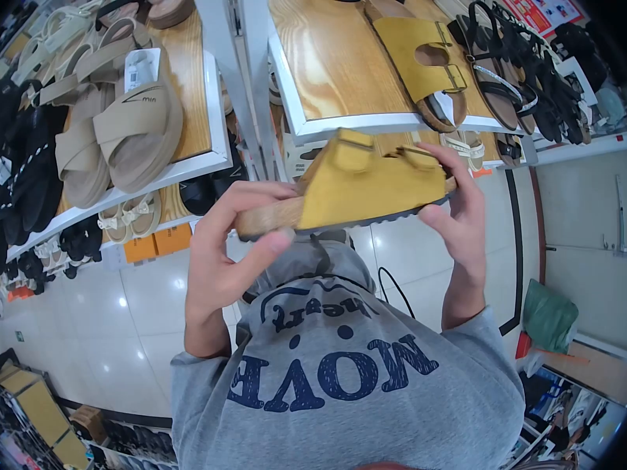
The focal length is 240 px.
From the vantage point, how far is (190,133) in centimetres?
21.7

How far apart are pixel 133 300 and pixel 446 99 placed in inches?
72.65

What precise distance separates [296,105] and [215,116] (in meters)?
0.087

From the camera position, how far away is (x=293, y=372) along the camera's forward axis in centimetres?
24.7

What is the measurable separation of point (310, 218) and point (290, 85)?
16.1 cm

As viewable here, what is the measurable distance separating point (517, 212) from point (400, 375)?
2481mm

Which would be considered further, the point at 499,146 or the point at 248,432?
the point at 499,146

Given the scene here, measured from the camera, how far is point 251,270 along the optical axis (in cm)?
18.8

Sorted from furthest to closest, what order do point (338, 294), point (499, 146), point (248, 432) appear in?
1. point (499, 146)
2. point (338, 294)
3. point (248, 432)

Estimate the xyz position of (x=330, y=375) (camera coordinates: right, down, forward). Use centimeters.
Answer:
(2.0, 14.9, 22.5)

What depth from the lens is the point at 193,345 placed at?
0.294 meters

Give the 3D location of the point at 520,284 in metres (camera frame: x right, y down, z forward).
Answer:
(2.155, 0.470, 1.756)

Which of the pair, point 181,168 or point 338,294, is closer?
point 181,168

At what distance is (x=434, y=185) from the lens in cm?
19.7

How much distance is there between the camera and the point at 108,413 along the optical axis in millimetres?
1173

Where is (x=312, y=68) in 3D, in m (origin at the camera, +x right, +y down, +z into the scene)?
(0.002, -0.197, 0.235)

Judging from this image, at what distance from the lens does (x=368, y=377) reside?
218mm

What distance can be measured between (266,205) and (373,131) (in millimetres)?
166

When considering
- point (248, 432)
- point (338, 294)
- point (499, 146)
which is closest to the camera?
point (248, 432)

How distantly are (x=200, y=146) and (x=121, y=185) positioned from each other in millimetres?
92

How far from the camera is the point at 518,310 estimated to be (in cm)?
172.6

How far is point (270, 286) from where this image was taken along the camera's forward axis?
48.4 cm
